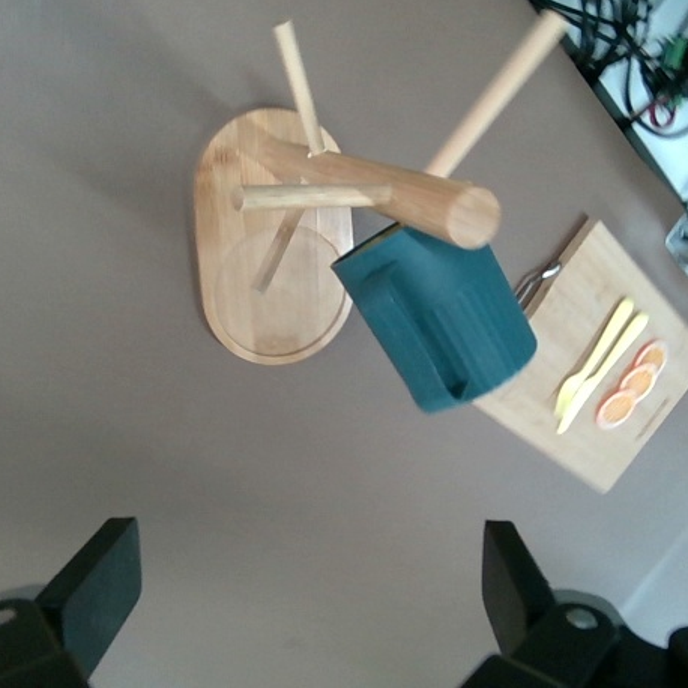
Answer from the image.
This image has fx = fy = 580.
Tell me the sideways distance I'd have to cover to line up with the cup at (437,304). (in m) 0.05 right
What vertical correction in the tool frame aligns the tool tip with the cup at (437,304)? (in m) 0.07 up
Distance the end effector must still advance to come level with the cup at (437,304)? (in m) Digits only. 0.12
